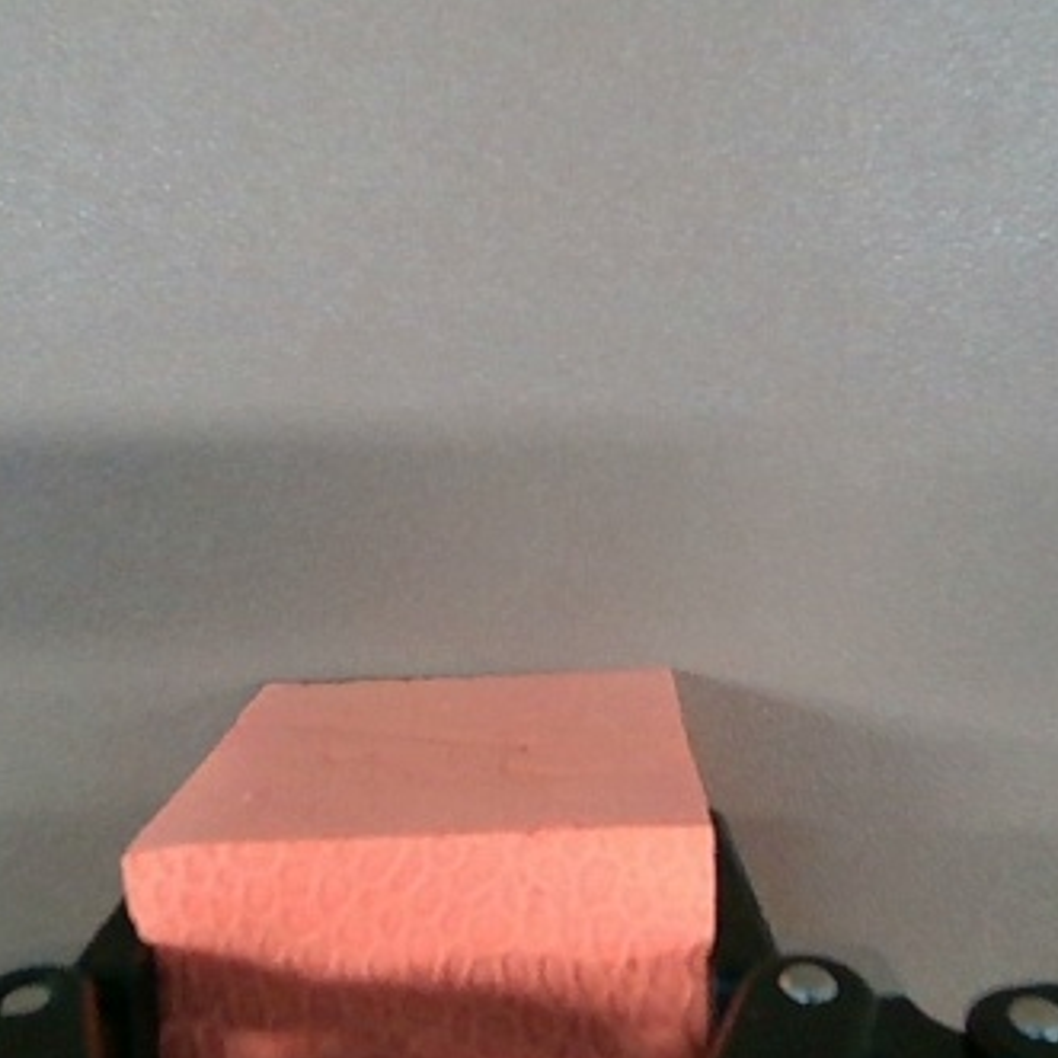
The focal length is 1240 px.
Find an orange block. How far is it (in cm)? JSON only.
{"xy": [423, 899], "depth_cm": 11.8}
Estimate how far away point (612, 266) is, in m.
0.176
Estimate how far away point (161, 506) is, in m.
0.185
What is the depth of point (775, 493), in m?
0.176
